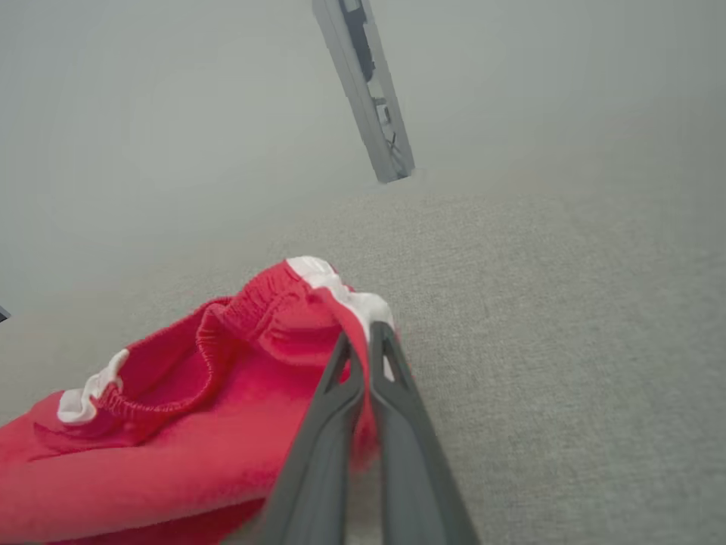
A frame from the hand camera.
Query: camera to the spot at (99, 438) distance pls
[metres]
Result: 0.182
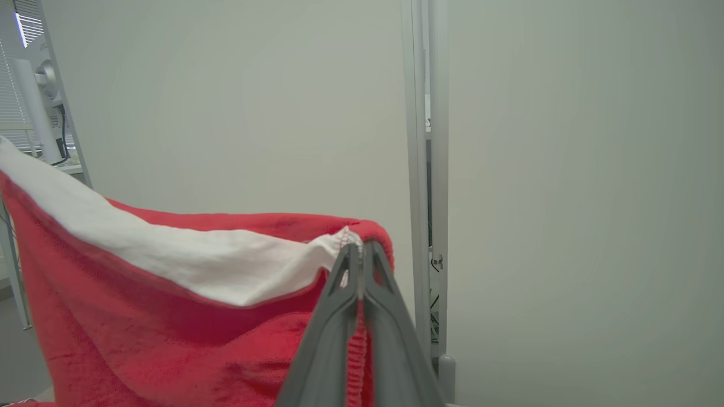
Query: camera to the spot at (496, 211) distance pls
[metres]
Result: 0.550
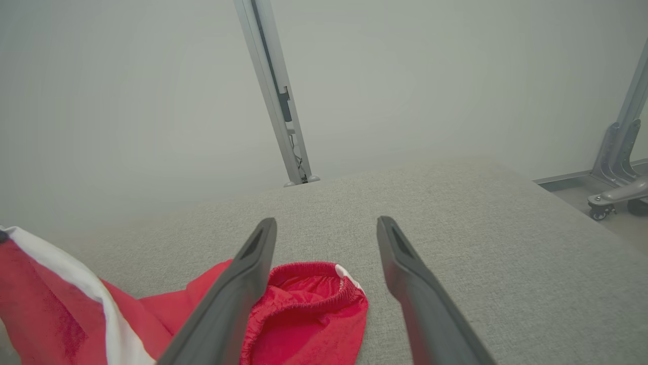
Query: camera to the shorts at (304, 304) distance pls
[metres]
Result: 0.189
